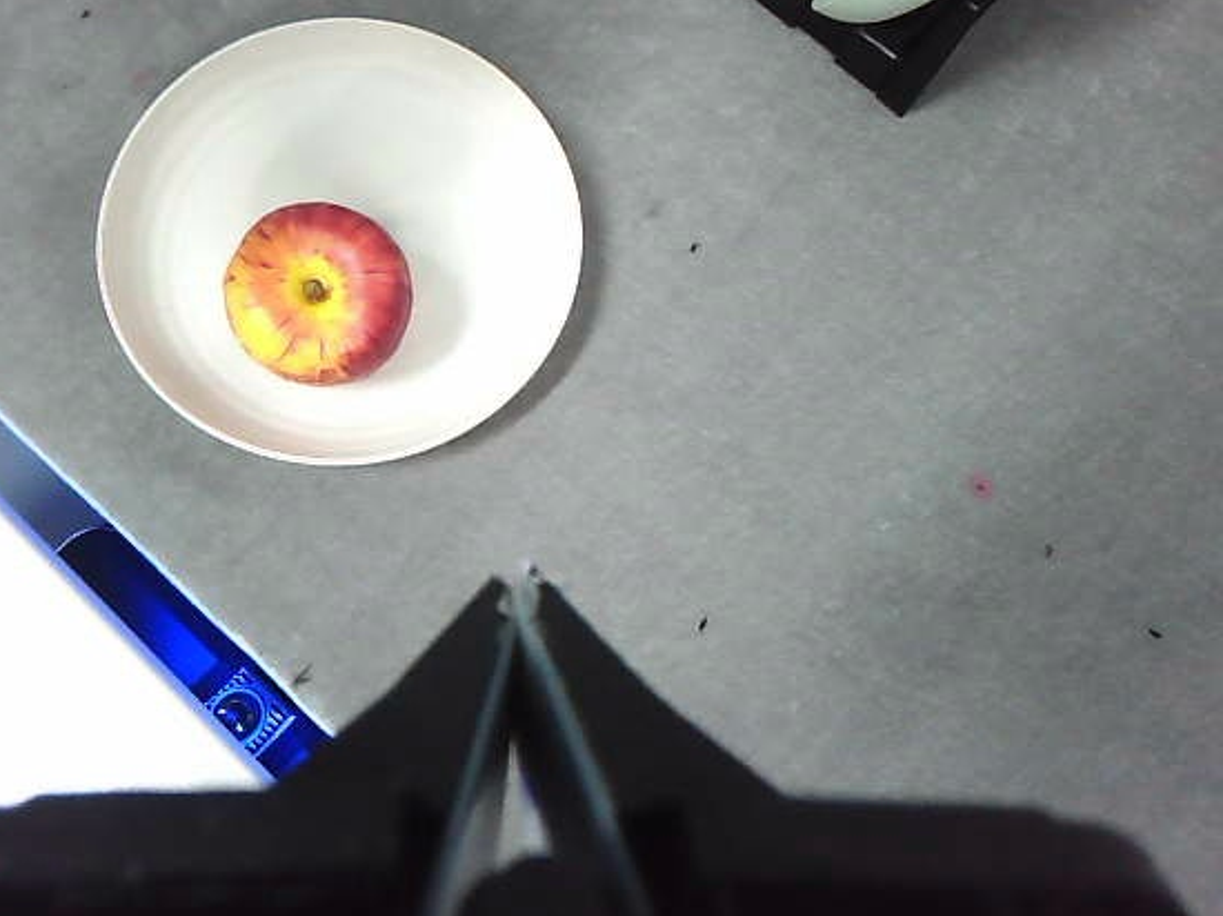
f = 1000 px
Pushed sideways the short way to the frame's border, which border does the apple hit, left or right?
left
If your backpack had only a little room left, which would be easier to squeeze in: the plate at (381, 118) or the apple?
the apple
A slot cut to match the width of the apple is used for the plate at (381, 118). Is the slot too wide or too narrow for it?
too narrow
